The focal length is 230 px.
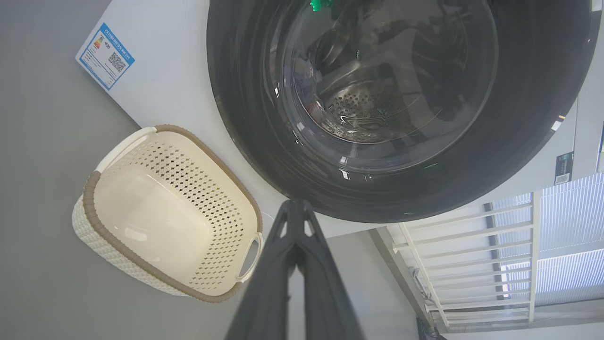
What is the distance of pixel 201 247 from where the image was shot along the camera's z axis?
1.670 feet

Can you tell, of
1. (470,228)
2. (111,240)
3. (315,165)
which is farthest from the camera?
(470,228)

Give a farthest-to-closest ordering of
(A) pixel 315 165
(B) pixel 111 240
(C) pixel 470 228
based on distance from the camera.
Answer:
(C) pixel 470 228 → (A) pixel 315 165 → (B) pixel 111 240

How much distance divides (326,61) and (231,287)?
39.9 centimetres

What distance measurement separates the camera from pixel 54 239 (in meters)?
0.315

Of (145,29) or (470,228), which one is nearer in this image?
(145,29)

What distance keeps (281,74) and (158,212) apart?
363 millimetres

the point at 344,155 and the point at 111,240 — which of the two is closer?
the point at 111,240

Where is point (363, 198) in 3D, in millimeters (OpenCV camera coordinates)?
(107, 57, 399)

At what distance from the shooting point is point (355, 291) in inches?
42.55

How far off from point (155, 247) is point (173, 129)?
227 millimetres

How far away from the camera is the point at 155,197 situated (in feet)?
1.526

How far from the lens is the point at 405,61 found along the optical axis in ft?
1.049

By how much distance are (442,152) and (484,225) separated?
1419 millimetres

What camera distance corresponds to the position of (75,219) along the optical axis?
319 mm

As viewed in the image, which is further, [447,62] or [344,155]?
[344,155]

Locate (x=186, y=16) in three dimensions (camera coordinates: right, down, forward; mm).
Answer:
(-159, -207, 314)

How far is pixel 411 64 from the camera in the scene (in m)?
0.321

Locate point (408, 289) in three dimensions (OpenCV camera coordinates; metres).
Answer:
(0.796, 0.925, 1.695)

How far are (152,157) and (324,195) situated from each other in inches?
13.32

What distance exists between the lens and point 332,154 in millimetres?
408

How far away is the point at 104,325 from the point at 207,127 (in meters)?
0.346

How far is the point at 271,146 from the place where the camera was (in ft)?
1.240
